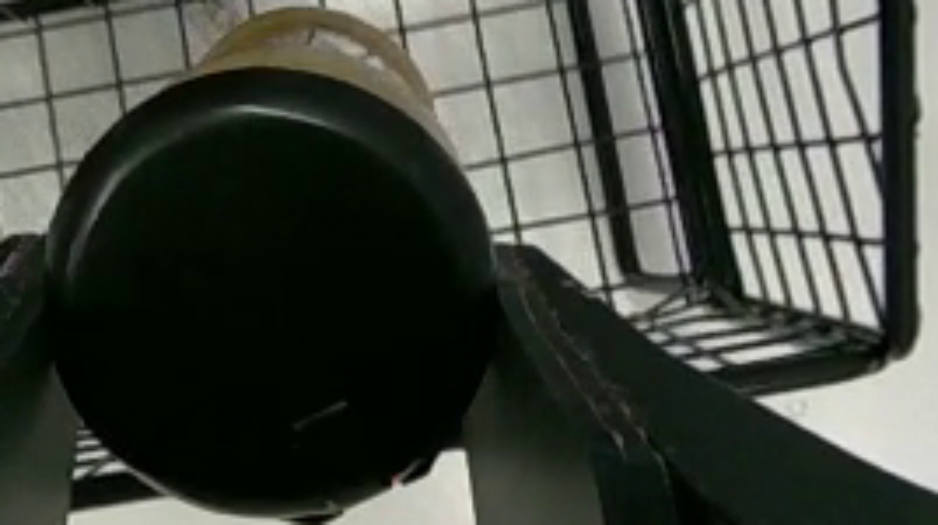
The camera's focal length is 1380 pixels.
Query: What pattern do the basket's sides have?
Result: An open wire grid
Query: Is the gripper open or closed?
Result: The gripper is partly open, with its fingers on either side of a round black-lidded container.
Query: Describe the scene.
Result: A round container with a glossy black lid sits between two dark gripper fingers, close to the camera. Behind it is a black wire basket on a white surface.
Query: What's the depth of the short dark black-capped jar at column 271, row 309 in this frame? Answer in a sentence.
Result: The short dark black-capped jar at column 271, row 309 sits about 11.9 cm away.
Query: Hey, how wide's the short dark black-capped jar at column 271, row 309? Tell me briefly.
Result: Probably around 3.9 cm.
